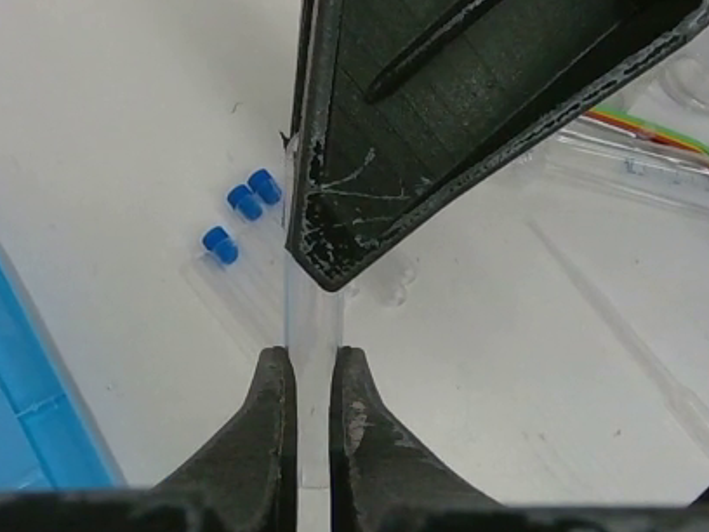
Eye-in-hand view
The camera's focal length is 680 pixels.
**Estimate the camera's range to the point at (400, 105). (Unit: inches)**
Its depth is about 4.7 in.

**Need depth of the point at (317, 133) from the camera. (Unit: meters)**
Around 0.118 m.

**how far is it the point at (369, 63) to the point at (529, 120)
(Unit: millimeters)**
29 mm or so.

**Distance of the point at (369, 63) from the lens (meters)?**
Approximately 0.116 m.

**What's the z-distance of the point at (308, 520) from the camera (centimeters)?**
About 28.2 cm from the camera.

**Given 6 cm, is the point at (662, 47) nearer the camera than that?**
nope

